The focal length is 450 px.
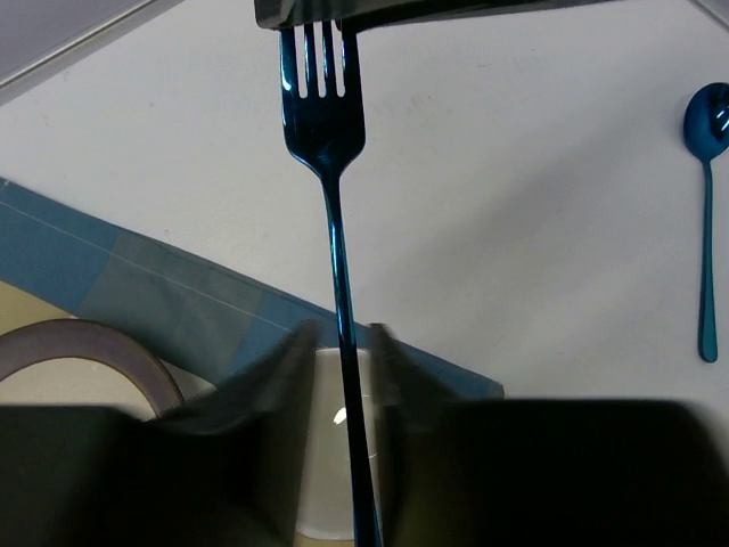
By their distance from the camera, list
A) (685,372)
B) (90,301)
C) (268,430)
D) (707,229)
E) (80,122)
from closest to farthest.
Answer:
(268,430) → (685,372) → (707,229) → (90,301) → (80,122)

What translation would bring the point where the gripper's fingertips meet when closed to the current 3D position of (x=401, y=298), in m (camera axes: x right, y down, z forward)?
(0.036, -0.004, 0.179)

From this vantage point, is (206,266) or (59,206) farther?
(59,206)

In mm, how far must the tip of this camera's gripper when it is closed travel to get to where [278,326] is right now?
188

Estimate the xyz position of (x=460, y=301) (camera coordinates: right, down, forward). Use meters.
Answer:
(0.073, 0.015, 0.323)

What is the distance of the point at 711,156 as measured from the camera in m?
0.330

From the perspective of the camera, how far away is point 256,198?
363 millimetres

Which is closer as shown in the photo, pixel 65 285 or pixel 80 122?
pixel 65 285

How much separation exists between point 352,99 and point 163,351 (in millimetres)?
272

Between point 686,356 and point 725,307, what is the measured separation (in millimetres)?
46

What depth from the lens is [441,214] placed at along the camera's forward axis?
1.127 feet

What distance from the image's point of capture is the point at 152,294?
0.346 meters

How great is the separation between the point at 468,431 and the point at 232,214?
35.3 cm

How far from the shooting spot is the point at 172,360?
32.9 centimetres

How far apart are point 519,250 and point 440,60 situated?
0.601 ft

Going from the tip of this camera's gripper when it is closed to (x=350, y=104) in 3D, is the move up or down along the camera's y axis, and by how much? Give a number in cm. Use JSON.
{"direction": "up", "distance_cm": 6.7}

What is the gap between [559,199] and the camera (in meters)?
0.337

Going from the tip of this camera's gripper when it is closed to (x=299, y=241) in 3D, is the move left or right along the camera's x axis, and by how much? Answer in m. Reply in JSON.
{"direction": "left", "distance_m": 0.042}

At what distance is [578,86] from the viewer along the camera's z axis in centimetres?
36.4

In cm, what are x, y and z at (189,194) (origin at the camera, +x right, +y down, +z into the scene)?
(-14.2, -7.2, 37.1)

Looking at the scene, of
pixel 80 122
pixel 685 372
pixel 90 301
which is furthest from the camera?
pixel 80 122

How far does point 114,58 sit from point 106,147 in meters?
0.099

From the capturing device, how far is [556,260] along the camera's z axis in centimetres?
32.5

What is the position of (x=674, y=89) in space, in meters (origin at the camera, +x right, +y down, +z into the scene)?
(0.254, -0.154, 0.354)

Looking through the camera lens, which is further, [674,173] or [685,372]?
[674,173]

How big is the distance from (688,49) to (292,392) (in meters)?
0.450

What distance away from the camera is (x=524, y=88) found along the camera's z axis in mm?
368
